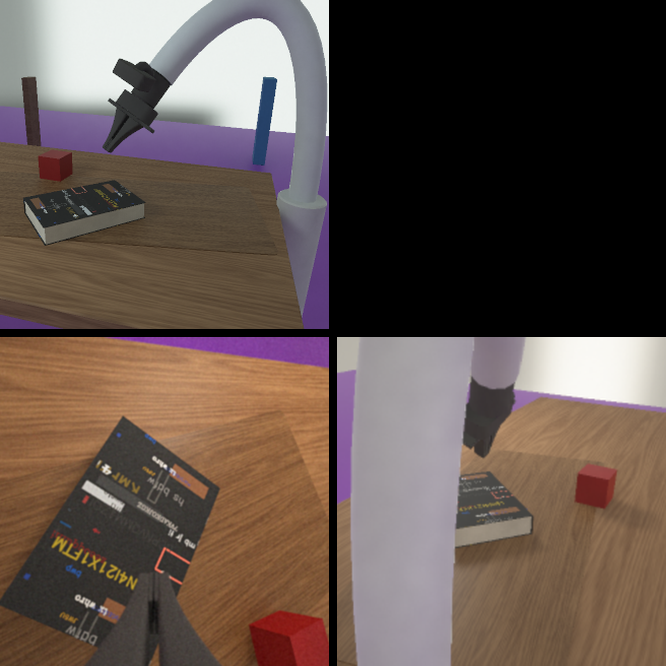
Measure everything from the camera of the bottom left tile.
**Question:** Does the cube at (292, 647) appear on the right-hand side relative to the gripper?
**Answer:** Yes

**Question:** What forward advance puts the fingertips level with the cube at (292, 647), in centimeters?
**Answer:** 8.4

